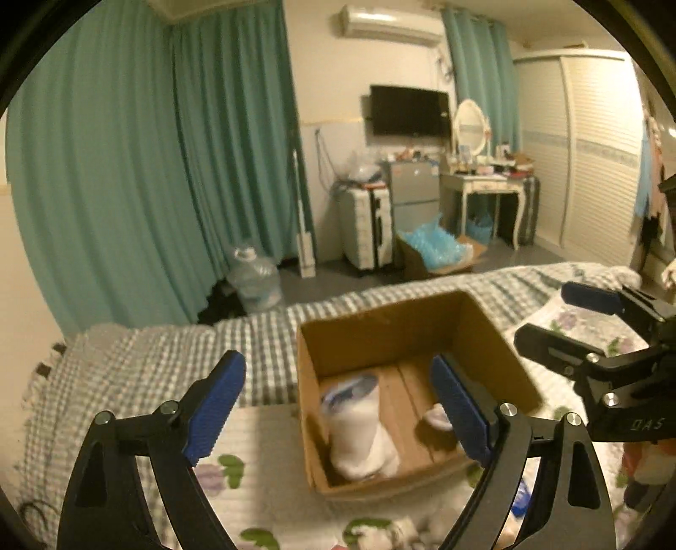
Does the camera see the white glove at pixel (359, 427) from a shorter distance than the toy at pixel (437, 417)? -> Yes
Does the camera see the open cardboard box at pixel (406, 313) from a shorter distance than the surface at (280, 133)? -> Yes
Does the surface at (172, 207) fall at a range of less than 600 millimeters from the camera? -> No
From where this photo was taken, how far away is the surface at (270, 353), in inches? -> 15.1 inches.
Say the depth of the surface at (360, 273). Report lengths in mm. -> I'd estimate 1909 millimeters.
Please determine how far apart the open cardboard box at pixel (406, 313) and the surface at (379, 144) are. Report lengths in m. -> Roughly 1.857 meters.
